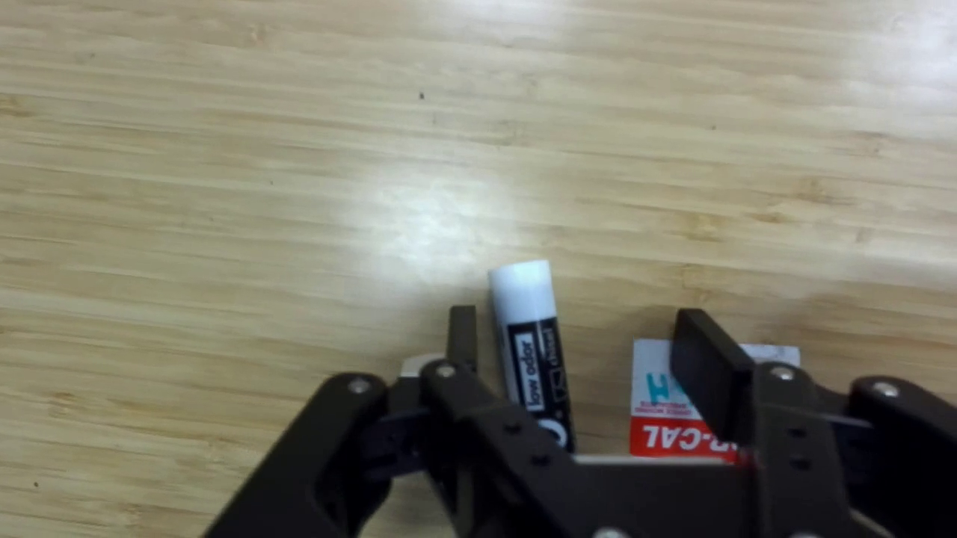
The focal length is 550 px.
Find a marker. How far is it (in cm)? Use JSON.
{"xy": [523, 296], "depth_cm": 15.1}
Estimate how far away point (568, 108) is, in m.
0.171
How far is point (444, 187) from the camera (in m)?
0.171
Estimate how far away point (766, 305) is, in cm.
16.8
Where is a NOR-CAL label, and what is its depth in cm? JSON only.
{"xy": [673, 434], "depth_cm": 16.7}
